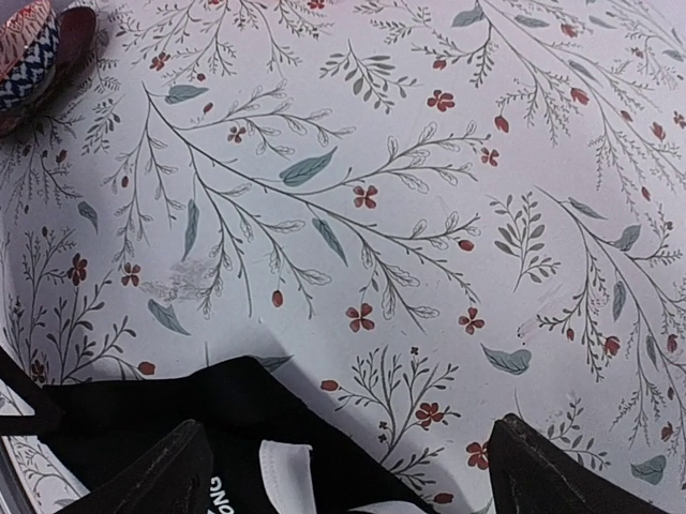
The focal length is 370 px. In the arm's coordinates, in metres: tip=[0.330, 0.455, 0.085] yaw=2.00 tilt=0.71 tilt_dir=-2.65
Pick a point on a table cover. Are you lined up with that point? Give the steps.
Table cover: at (411, 202)
Where the gripper would land if lowered straight down: (357, 405)
Offset right in the picture ≈ 0.030 m
Offset up in the picture ≈ 0.099 m
Picture right, in the arm's axes = (cos(yaw), sin(yaw)) = (cos(2.00), sin(2.00)) = (-0.416, 0.909)
Picture up, in the arm's axes = (-sin(yaw), cos(yaw)) = (-0.909, -0.416)
Move = offset right × picture right + offset up × picture up = 0.030 × (-0.416, 0.909) + 0.099 × (-0.909, -0.416) = (-0.102, -0.014) m
New position = tip + move = (0.330, 0.455) + (-0.102, -0.014) = (0.228, 0.441) m
Length of the move = √((-0.102)² + (-0.014)²) = 0.103 m
Lined up (within 0.02 m)? 0.103 ≥ 0.02, so no
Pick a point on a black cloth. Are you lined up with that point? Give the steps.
Black cloth: at (115, 420)
Where the gripper would land if lowered straight down: (357, 405)
Offset right in the picture ≈ -0.127 m
Offset up in the picture ≈ -0.016 m
Picture right, in the arm's axes = (cos(yaw), sin(yaw)) = (cos(2.00), sin(2.00)) = (-0.416, 0.909)
Picture up, in the arm's axes = (-sin(yaw), cos(yaw)) = (-0.909, -0.416)
Move = offset right × picture right + offset up × picture up = -0.127 × (-0.416, 0.909) + (-0.016) × (-0.909, -0.416) = (0.067, -0.109) m
New position = tip + move = (0.330, 0.455) + (0.067, -0.109) = (0.397, 0.346) m
Length of the move = √(0.067² + (-0.109)²) = 0.128 m
Lined up (within 0.02 m)? 0.128 ≥ 0.02, so no
